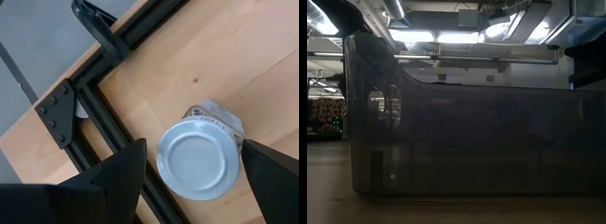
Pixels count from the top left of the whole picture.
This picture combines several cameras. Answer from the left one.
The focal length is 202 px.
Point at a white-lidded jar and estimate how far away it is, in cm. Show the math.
Position in the image: (199, 159)
Endpoints: (175, 124), (234, 183)
Apparent span = √((234 - 175)² + (183 - 124)²) = 83 px
True span ≈ 4.5 cm
Distance = focal length × true span / apparent span = 202 × 4.5 / 83 = 11.0 cm
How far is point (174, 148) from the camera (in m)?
0.113
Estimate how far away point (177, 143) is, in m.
0.112
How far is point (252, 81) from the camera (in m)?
0.195
